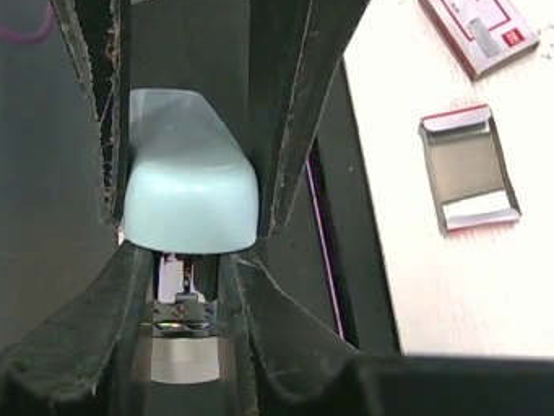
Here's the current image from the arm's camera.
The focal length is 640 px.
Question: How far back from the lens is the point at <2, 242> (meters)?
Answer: 0.436 m.

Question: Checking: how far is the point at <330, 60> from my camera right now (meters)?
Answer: 0.122 m.

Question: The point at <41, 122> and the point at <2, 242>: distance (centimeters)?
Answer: 9.1 cm.

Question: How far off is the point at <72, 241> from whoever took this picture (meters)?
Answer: 0.426 m.

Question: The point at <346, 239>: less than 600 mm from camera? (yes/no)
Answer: Yes.

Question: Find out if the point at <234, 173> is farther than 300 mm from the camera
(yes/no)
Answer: No.

